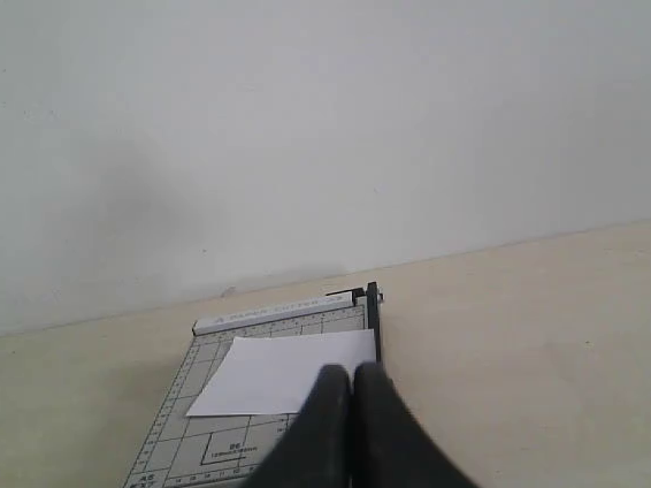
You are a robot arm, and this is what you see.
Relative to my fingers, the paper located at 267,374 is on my left.
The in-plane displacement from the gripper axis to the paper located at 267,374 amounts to 6.9 cm left and 19.2 cm down.
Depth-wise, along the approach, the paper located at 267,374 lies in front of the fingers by 31.1 cm.
